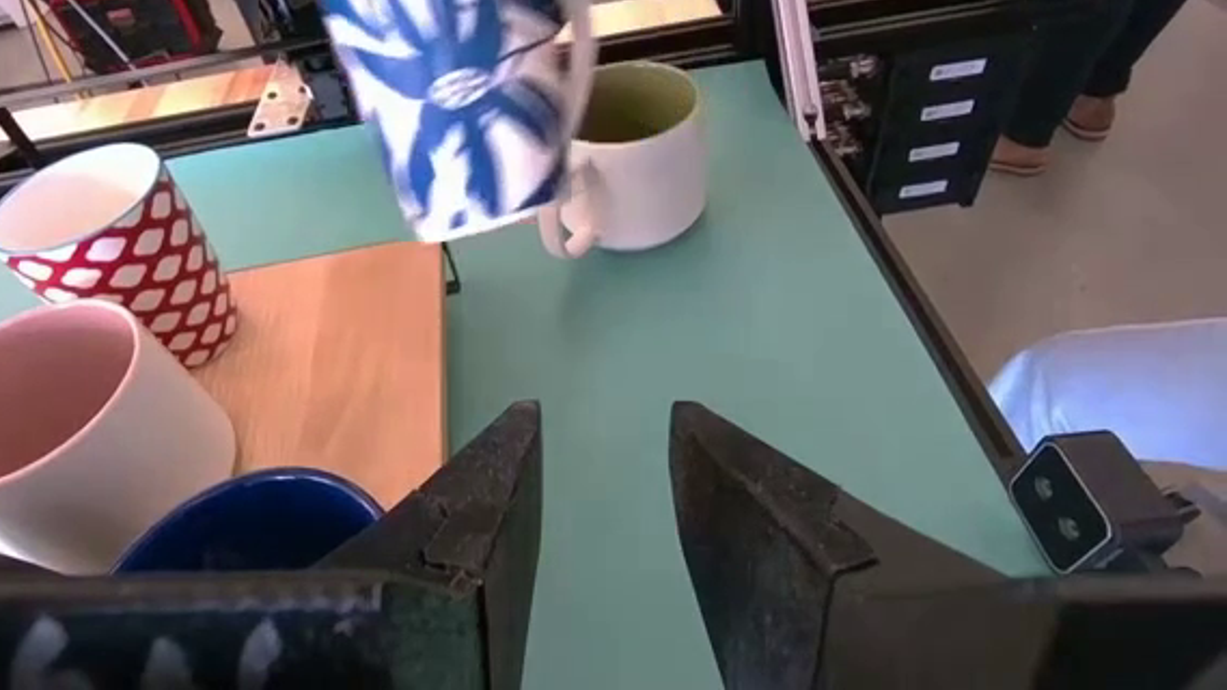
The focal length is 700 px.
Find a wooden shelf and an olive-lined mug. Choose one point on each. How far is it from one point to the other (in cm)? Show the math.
Wooden shelf: pixel (333, 335), depth ≈ 38.7 cm
Olive-lined mug: pixel (635, 152), depth ≈ 39.9 cm
Gap in the image plane ≈ 19.8 cm
Depth gap = 39.9 - 38.7 = 1.2 cm
Total distance = √(gap in the image plane² + depth gap²) = √(19.8² + 1.2²) = 19.8 cm
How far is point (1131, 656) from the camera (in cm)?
3.6
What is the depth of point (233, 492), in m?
0.231
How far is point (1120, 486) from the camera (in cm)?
25.9
